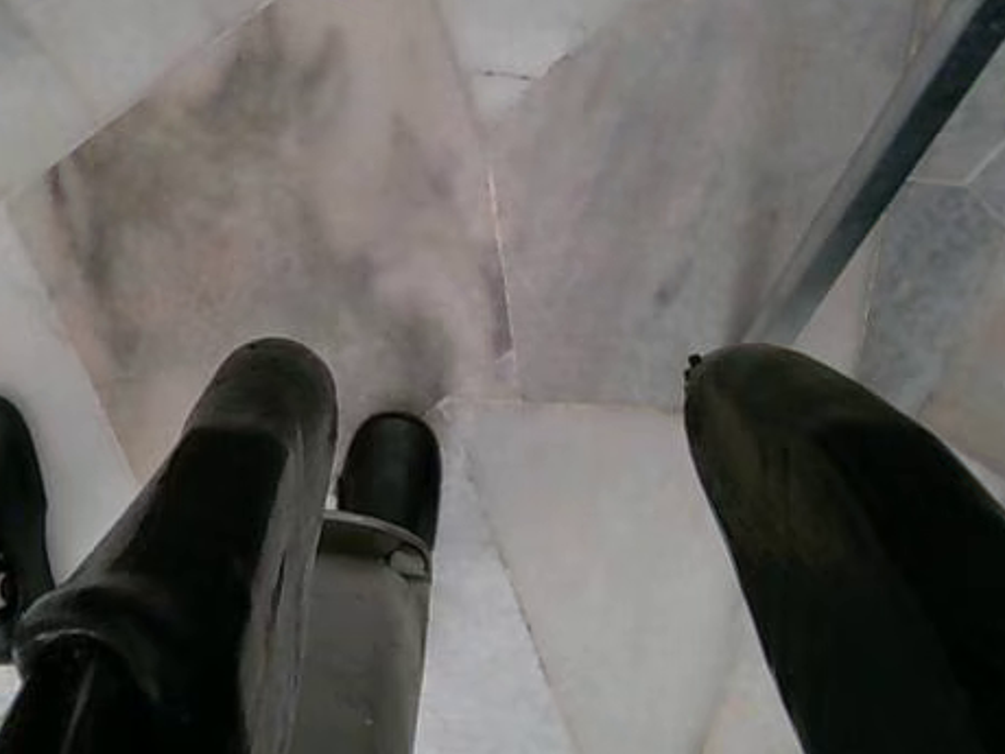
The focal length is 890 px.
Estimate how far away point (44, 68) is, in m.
0.665
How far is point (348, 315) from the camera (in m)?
0.645
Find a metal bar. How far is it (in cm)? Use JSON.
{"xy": [977, 22], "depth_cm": 36.3}
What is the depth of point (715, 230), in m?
0.629
